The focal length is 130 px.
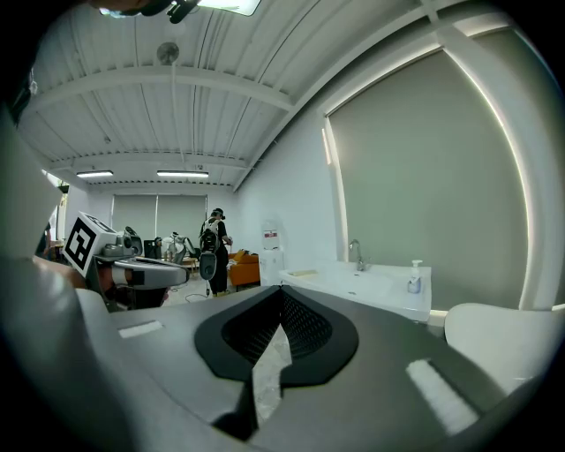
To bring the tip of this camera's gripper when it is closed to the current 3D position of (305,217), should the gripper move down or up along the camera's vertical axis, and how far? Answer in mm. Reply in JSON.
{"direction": "up", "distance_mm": 91}

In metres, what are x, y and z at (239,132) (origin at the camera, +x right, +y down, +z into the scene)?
(-0.806, -1.605, 2.115)

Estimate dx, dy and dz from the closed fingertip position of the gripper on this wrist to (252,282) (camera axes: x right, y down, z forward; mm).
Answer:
(-650, 1234, 2462)

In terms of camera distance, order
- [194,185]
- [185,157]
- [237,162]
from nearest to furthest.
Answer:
[185,157] < [237,162] < [194,185]

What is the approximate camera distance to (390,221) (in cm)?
93.6

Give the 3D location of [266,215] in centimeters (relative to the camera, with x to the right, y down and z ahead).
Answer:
(-34.3, -9.5, 256.1)

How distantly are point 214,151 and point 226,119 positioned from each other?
996 mm

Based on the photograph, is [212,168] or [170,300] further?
[212,168]

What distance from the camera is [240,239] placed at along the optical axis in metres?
4.22

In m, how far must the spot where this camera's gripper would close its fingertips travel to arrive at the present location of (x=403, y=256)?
1.23

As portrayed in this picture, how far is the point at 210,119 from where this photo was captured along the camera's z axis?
1665 millimetres

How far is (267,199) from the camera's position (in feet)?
8.27

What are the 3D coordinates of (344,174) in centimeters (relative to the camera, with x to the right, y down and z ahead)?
(64.9, -49.5, 130.9)

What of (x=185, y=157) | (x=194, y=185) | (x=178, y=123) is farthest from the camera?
(x=194, y=185)

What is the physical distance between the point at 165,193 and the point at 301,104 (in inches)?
171.11

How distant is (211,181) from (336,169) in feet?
13.05

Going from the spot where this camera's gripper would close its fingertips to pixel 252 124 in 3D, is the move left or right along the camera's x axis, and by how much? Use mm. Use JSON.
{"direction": "left", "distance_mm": 532}

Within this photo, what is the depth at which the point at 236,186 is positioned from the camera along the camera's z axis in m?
4.18

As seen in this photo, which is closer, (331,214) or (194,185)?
(331,214)

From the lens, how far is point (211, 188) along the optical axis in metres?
4.03

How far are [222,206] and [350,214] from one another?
3.98m

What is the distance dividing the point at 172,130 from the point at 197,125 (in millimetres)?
509

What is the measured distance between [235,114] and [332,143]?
60.54 inches

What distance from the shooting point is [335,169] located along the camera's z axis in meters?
1.36

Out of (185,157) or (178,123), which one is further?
(185,157)

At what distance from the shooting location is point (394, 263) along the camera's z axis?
892 millimetres

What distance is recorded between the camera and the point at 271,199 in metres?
2.38
